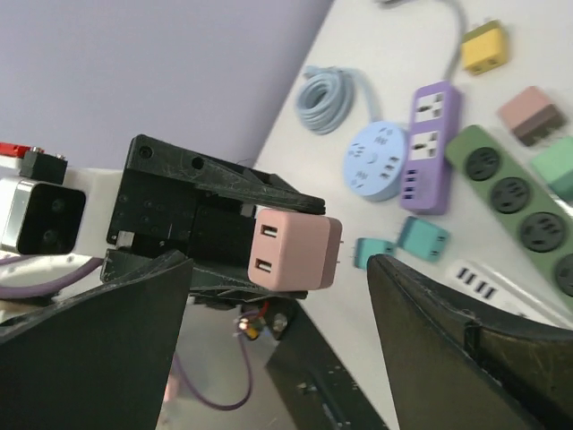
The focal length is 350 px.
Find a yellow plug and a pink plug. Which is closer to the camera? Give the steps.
Yellow plug: at (484, 45), depth ≈ 39.3 cm
Pink plug: at (295, 245), depth ≈ 17.9 cm
Depths: 17.9 < 39.3
Answer: pink plug
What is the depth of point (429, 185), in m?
0.405
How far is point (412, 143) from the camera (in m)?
0.436
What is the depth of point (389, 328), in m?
0.117
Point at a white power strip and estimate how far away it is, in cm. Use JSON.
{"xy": [470, 278], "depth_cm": 34.6}
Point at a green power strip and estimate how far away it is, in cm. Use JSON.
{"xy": [535, 221], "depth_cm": 31.2}
